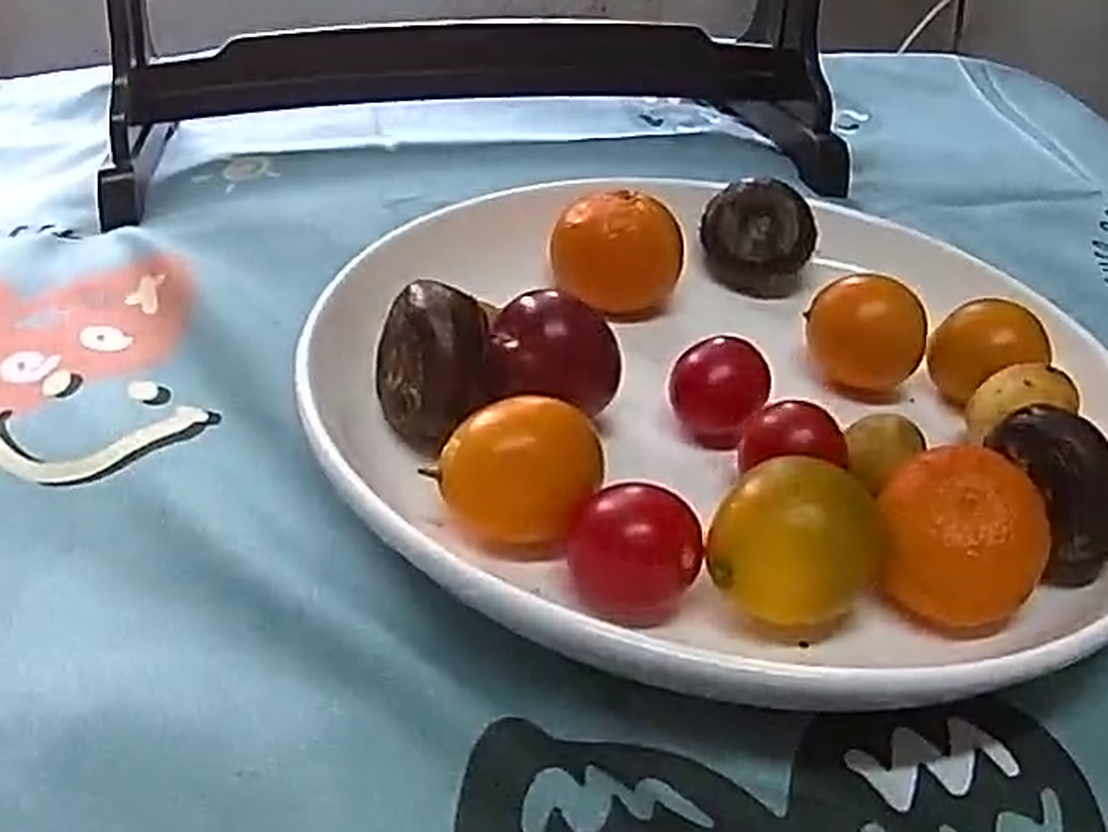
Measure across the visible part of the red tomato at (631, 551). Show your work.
True size ≈ 3.0 cm
Edges: (574, 522), (694, 583)
Size in pixels = sqrt((694 - 574)^2 + (583 - 522)^2) = 135 px
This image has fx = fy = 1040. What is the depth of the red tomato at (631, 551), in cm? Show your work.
Depth = focal length * true size / size in pixels = 1040 * 3.0 / 135 = 23.1 cm
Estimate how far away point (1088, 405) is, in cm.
29.4
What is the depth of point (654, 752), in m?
0.216
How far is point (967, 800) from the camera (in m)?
0.209
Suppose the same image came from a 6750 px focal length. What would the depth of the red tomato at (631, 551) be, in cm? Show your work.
Depth = focal length * true size / size in pixels = 6750 * 3.0 / 135 = 150.0 cm
